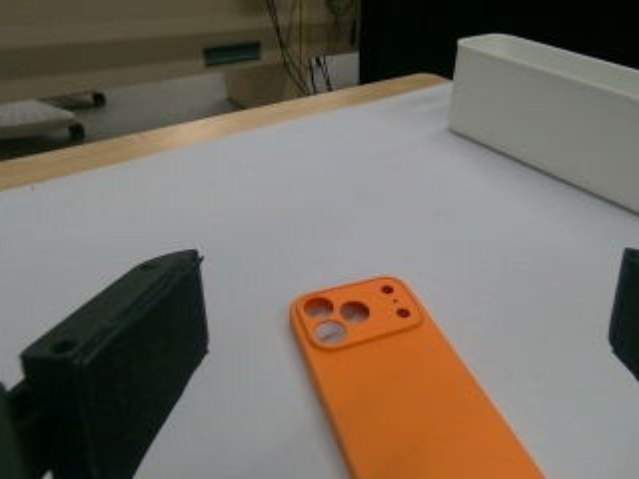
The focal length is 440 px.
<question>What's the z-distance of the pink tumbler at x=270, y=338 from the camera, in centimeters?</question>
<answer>pink tumbler not found</answer>
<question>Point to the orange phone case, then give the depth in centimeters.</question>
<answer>x=398, y=384, 20.8 cm</answer>
